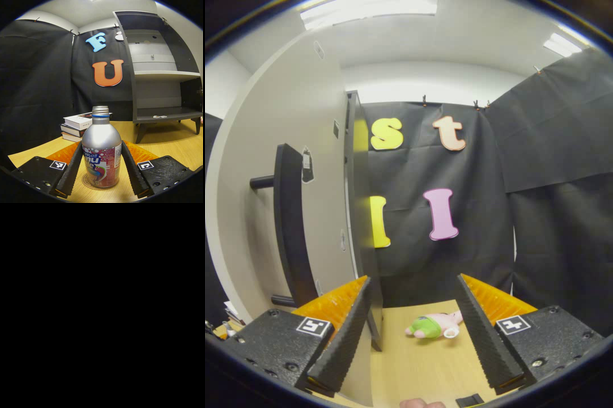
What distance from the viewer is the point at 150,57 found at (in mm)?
490

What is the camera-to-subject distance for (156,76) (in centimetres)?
30.8

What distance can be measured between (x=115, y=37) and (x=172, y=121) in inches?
43.67

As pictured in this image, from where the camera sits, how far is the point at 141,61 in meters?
0.517

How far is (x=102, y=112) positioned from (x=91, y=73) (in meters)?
0.813

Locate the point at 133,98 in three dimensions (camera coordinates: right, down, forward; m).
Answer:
(0.118, -0.011, 0.322)

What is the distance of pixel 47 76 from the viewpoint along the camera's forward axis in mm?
692

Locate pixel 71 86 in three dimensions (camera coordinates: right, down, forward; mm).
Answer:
(-304, -178, 874)

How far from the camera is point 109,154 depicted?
0.301 ft

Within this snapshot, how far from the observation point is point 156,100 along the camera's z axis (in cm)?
50.7

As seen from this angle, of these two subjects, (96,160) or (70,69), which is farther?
(70,69)

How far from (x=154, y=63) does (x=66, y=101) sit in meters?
0.827

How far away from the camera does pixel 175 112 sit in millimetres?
322

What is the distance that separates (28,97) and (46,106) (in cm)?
19.5

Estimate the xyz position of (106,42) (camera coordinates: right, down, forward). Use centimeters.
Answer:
(4.4, -74.4, 79.3)

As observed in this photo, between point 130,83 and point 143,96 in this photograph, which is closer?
point 143,96

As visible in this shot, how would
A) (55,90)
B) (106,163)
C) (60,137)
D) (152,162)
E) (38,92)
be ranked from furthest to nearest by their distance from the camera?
(55,90), (38,92), (60,137), (106,163), (152,162)

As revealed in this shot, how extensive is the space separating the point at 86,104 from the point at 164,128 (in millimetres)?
722

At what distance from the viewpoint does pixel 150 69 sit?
505 mm

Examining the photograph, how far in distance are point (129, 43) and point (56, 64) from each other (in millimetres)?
691

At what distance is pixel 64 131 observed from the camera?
0.449m

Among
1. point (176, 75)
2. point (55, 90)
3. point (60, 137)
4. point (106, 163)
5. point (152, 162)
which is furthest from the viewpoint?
point (55, 90)

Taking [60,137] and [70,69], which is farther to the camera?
[70,69]
